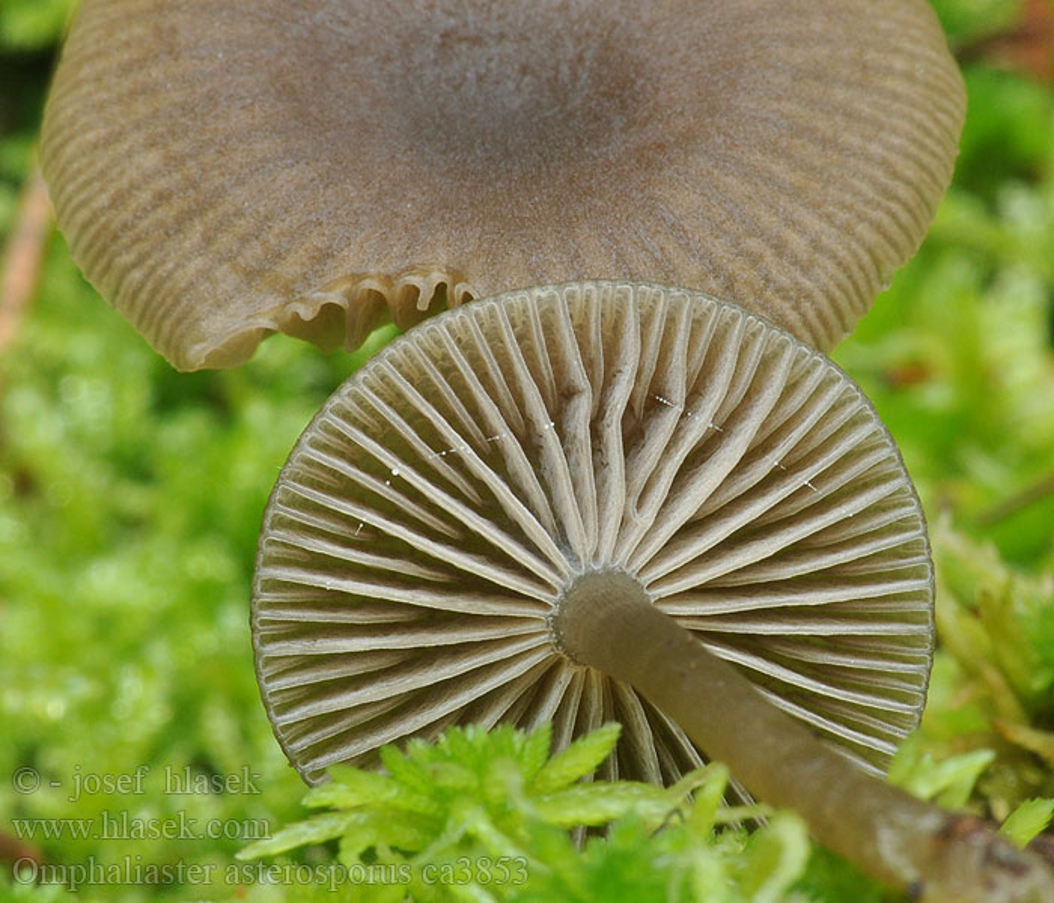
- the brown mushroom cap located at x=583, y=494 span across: 2.0 cm
